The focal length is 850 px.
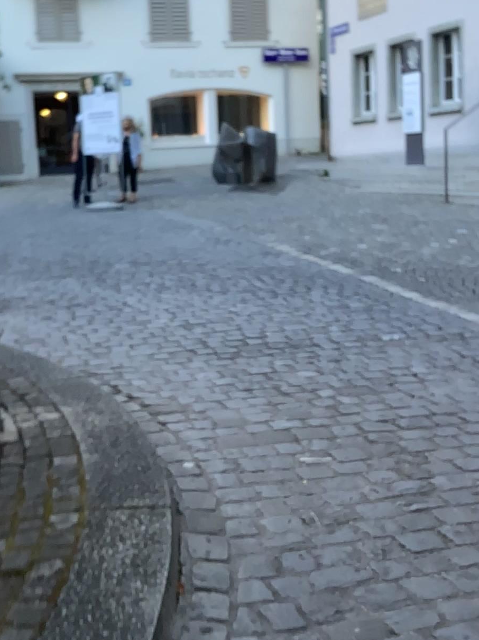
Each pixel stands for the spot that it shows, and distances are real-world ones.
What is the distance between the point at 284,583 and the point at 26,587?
0.71 meters

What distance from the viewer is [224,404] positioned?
4065 millimetres

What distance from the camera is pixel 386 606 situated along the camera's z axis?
7.91 feet

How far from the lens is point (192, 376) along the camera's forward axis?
4.49 m

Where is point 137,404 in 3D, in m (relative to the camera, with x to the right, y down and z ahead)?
(-0.47, 0.39, 3.98)

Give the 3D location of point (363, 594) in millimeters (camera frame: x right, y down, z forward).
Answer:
(339, 753, 2463)

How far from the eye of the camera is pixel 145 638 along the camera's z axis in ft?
6.76

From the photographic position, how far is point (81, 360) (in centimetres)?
469

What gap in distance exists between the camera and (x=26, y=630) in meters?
2.09

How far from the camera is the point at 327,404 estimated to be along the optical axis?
4.08 metres

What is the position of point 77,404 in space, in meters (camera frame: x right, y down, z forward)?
(-0.73, 0.38, 3.86)

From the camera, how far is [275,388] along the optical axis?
431cm

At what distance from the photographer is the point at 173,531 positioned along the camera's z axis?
104 inches
